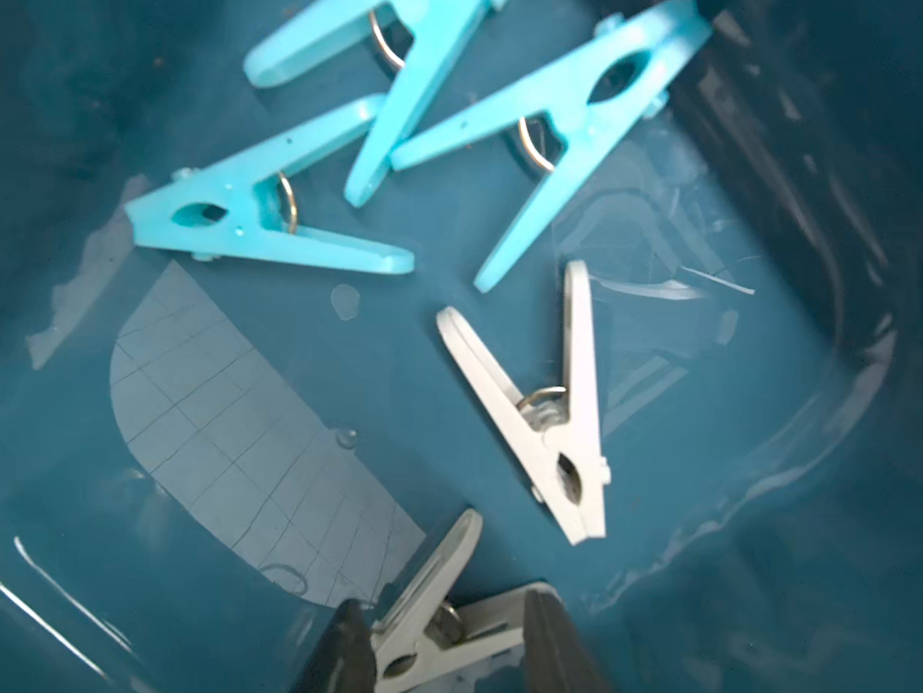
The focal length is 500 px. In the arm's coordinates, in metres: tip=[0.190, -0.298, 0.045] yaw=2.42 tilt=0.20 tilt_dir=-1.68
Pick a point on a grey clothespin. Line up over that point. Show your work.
Grey clothespin: pixel (425, 634)
Going straight down, the gripper lands at: (443, 517)
Gap right in the image ≈ -0.004 m
Gap up in the image ≈ -0.027 m
Image right, in the arm's axes = (cos(yaw), sin(yaw)) = (cos(2.42), sin(2.42)) = (-0.751, 0.661)
Image up, in the arm's axes = (-sin(yaw), cos(yaw)) = (-0.661, -0.751)
Move = gap right × image right + gap up × image up = -0.004 × (-0.751, 0.661) + (-0.027) × (-0.661, -0.751) = (0.021, 0.018) m
New position = tip + move = (0.190, -0.298) + (0.021, 0.018) = (0.211, -0.280) m
Length of the move = √(0.021² + 0.018²) = 0.028 m
Already lined up (within 0.02 m)? 0.028 ≥ 0.02, so no
